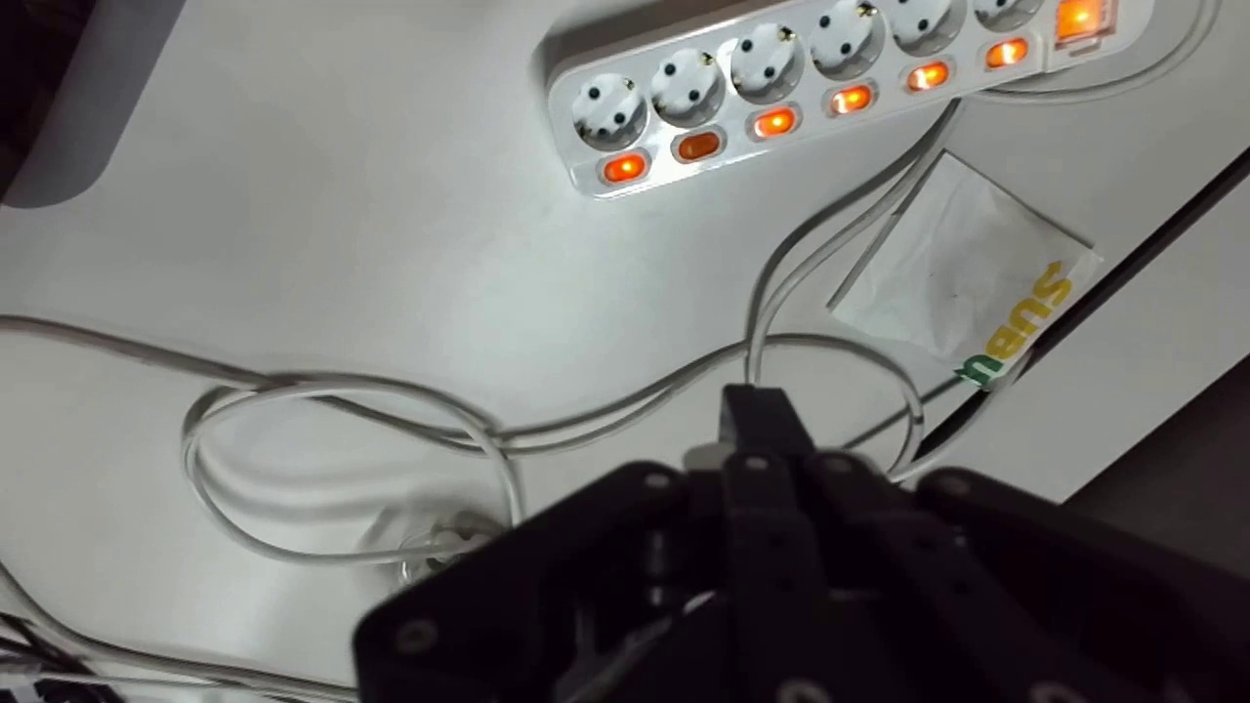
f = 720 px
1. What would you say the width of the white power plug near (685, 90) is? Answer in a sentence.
A grasp on the white power plug near (685, 90) requires a jaw opening of about 3.6 centimetres.
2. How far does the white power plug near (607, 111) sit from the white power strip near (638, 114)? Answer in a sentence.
The white power plug near (607, 111) lies at a distance from the white power strip near (638, 114) of about 1.7 centimetres.
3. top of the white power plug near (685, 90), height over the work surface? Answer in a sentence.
Measured up from the work surface, the highest point of the white power plug near (685, 90) is at 3.3 centimetres.
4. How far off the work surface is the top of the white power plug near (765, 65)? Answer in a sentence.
The top of the white power plug near (765, 65) is 3.6 centimetres above the work surface.
